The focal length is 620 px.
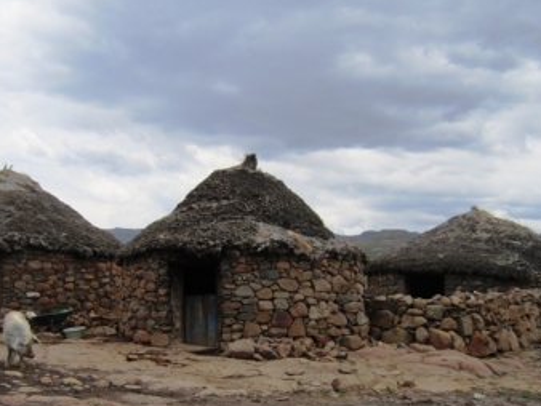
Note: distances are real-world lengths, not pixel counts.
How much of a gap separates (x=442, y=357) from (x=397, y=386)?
272 centimetres

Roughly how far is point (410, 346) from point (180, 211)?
5857 mm

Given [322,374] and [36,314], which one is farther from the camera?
[36,314]

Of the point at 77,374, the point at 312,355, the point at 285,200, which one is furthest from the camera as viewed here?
the point at 285,200

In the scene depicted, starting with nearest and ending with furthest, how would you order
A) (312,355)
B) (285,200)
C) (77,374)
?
(77,374), (312,355), (285,200)

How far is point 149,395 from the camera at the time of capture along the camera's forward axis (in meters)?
7.86

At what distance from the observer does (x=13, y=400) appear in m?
6.85

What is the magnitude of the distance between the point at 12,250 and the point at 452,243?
519 inches

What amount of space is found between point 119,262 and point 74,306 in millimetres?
2969

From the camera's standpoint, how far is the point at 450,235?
20785mm

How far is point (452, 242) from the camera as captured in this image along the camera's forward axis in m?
20.2

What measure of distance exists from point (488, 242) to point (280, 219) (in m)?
9.00

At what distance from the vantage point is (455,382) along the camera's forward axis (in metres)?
9.60

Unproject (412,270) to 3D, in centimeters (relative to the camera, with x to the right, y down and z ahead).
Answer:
(435, 214, 1962)

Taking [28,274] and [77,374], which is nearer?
[77,374]

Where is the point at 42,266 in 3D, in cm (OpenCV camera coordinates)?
(-625, 173, 1642)

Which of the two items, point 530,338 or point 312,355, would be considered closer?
point 312,355

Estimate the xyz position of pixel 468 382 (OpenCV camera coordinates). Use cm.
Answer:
(302, 278, 968)

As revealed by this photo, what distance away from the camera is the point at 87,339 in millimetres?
14007

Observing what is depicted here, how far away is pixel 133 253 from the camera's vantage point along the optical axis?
13743mm

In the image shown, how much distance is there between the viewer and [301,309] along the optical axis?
1256 cm

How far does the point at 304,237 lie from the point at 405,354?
322cm

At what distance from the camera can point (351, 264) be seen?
13.8 m
